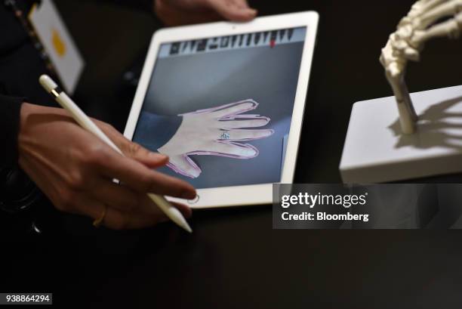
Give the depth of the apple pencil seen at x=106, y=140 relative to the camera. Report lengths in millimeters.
743 mm
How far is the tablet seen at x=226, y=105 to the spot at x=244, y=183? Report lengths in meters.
0.100 m
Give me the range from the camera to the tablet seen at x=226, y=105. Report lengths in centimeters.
83.2 cm
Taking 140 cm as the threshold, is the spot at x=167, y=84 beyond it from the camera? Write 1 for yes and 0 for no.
0
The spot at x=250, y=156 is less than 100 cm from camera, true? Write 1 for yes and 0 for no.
1
